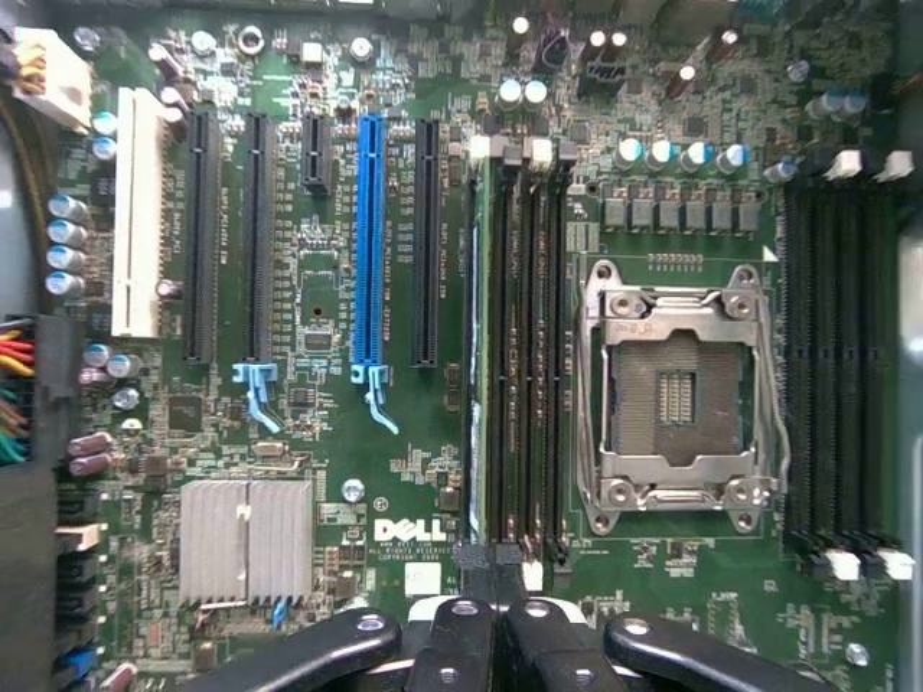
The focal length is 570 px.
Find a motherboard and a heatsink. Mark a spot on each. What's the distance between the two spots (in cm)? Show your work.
Motherboard: pixel (424, 289), depth: about 21.2 cm
Heatsink: pixel (245, 529), depth: about 20.3 cm
Gap across the image: about 10.8 cm
Depth gap = 21.2 - 20.3 = 0.9 cm
Distance = sqrt(gap across the image^2 + depth gap^2) = sqrt(10.8^2 + 0.9^2) = 10.8 cm
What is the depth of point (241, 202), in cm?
21.2
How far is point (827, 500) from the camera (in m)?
0.22
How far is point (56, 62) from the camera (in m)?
0.19
